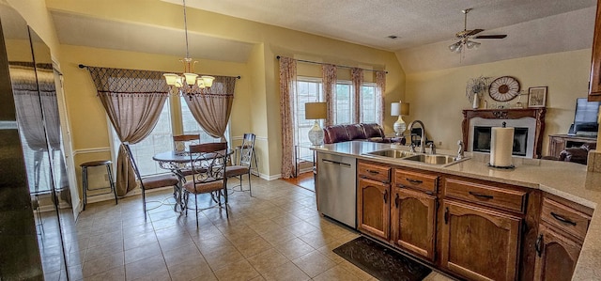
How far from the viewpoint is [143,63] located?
4.38 meters

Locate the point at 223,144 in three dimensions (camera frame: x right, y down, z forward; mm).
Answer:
(-1007, 49, 3328)

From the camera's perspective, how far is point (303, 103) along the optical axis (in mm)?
5723

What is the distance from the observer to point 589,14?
14.4 ft

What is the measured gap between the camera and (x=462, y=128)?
6.86 meters

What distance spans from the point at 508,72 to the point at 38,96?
8.11 metres

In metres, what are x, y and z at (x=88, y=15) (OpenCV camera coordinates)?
(-2.86, -1.69, 3.41)

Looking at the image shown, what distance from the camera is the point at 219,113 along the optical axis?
5.14 meters

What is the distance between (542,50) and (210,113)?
7158 mm

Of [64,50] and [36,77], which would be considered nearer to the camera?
[36,77]

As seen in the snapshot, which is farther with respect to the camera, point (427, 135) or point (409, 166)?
point (427, 135)

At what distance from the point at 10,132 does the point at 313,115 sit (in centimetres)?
397

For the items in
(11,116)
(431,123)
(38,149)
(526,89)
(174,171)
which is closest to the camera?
(11,116)

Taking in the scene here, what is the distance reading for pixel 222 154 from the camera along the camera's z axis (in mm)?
3654

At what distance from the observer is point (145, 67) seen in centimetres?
439

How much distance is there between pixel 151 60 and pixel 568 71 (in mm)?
8251

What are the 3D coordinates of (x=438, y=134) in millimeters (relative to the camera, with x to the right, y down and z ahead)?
(4096, -168, 7527)

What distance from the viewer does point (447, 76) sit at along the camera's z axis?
7.09 metres

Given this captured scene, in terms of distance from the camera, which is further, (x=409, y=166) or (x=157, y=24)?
(x=157, y=24)

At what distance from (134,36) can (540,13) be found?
23.1 ft

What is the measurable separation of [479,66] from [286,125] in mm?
5270

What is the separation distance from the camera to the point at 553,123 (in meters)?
5.55

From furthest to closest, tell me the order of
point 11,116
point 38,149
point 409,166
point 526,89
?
point 526,89
point 409,166
point 38,149
point 11,116
